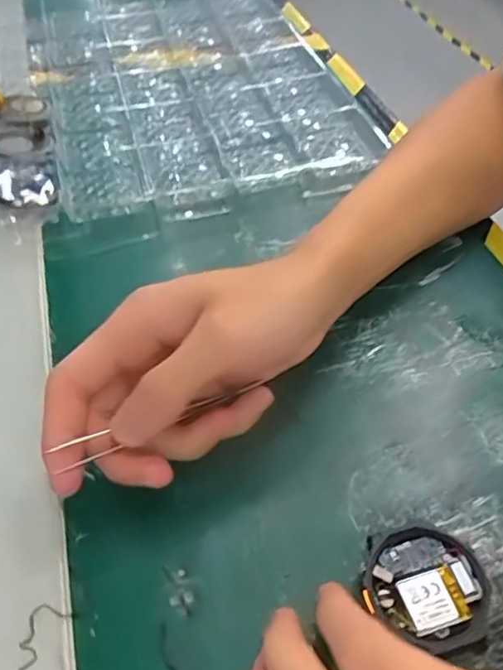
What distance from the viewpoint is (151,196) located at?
0.412m

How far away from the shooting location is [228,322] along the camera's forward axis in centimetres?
23.5

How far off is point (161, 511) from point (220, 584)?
1.72 inches

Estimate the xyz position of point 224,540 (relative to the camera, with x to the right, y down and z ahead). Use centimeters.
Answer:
(-1.2, 8.9, 24.2)

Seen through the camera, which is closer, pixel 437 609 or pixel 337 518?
pixel 437 609

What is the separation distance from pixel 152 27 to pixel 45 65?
0.125m

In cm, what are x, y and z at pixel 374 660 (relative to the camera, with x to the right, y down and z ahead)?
(3.7, 9.9, 16.4)

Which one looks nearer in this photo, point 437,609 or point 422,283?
point 437,609

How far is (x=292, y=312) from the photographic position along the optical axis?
0.252 metres

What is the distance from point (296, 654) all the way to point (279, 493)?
84mm

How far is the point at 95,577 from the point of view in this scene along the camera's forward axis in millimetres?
234

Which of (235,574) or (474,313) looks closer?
(235,574)

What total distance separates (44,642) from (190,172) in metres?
0.332

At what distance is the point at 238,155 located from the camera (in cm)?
46.0

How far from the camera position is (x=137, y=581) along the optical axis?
0.230 metres

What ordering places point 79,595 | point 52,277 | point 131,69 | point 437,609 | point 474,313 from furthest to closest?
1. point 131,69
2. point 52,277
3. point 474,313
4. point 79,595
5. point 437,609

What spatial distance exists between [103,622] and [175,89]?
473 mm

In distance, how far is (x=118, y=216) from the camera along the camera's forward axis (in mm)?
403

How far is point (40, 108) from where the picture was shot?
1.708ft

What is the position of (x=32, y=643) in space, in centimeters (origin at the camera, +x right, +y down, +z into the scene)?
(-8.3, 11.8, 21.4)

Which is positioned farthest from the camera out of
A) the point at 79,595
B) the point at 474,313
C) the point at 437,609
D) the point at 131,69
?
the point at 131,69

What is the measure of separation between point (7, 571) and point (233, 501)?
98 mm

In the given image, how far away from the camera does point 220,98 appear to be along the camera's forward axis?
534 millimetres
